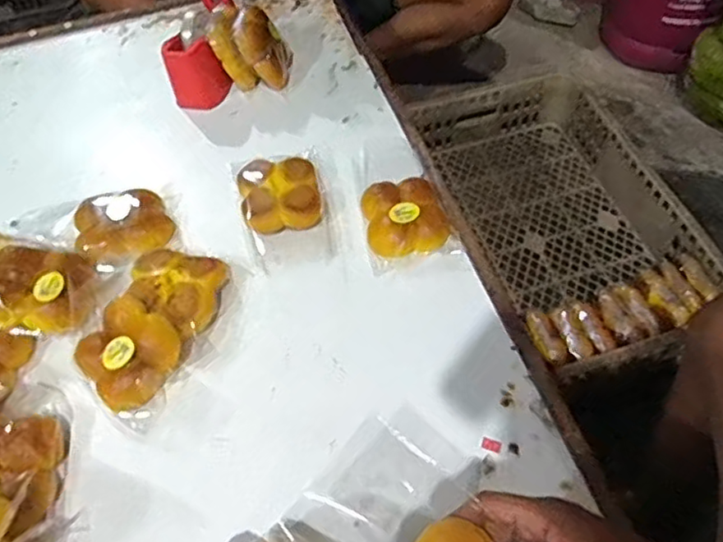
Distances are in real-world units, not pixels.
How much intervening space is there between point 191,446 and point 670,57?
1.329 m

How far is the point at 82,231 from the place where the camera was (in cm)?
83.9

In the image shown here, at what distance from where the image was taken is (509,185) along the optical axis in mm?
1195

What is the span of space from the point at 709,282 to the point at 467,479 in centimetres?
54.0

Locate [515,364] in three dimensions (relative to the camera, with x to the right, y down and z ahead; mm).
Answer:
(180, 109, 709)

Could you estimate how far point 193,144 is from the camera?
952 mm

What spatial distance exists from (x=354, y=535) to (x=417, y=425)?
12.9cm

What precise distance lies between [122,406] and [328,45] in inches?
26.81

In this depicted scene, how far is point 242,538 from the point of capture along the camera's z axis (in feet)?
2.078

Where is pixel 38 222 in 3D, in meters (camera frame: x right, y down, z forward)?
(-0.445, -0.068, 0.881)

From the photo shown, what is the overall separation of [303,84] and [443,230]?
1.284 feet

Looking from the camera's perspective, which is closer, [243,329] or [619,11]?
[243,329]

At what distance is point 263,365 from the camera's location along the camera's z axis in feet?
2.413

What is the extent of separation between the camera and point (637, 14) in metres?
1.343

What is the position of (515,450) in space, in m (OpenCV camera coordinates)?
(0.167, 0.194, 0.658)

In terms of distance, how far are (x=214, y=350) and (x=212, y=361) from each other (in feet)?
0.049

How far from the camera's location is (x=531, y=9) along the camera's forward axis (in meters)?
1.490

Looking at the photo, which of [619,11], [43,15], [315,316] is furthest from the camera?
[43,15]

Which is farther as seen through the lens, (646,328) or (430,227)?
(646,328)

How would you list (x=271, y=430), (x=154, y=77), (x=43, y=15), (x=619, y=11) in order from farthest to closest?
1. (x=43, y=15)
2. (x=619, y=11)
3. (x=154, y=77)
4. (x=271, y=430)

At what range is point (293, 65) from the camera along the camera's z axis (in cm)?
103.1

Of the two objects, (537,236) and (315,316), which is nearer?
(315,316)

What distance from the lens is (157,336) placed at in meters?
0.705
